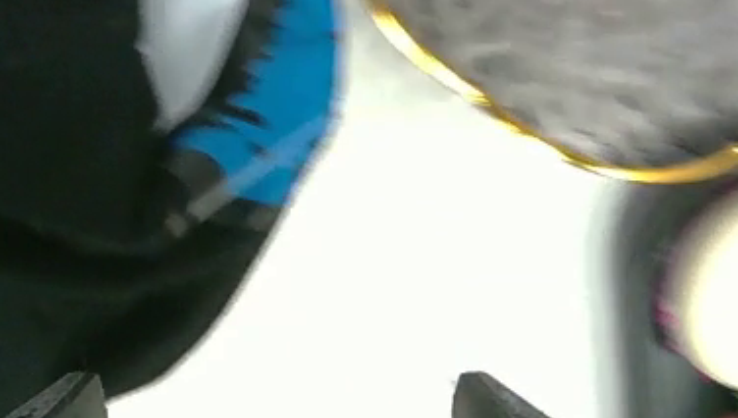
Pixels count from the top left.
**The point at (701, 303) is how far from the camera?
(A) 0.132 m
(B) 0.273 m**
(B)

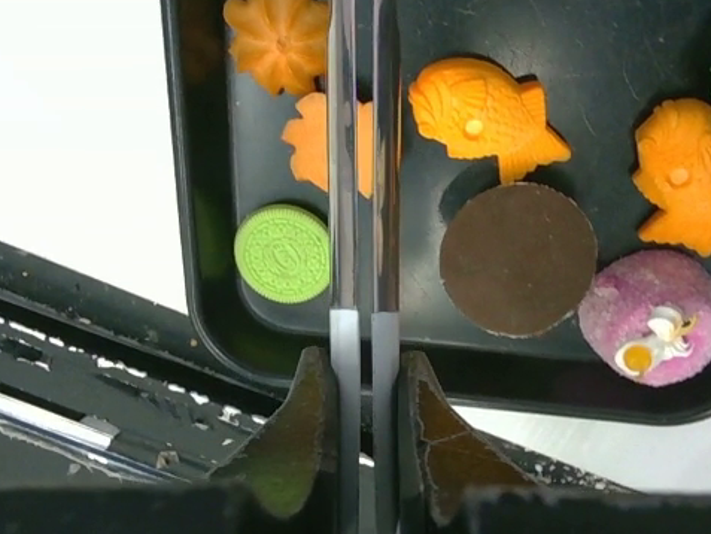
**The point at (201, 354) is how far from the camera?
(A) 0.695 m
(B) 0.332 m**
(B)

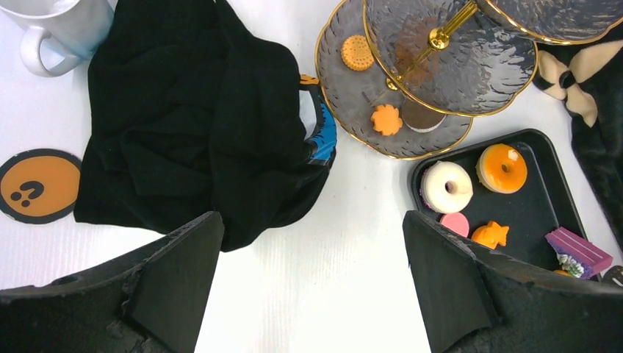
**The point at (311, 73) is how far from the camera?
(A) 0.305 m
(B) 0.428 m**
(B)

